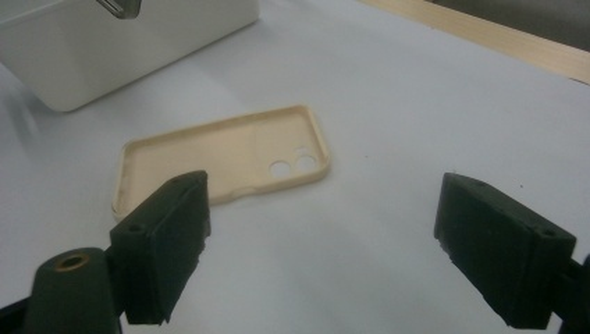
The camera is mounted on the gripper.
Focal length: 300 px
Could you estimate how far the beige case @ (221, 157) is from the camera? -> 253 millimeters.
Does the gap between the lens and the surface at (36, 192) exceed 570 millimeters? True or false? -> False.
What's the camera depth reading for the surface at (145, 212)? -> 73 millimeters.
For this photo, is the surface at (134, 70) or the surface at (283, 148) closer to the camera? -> The surface at (283, 148).
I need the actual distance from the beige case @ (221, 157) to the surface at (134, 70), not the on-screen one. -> 160 millimeters.
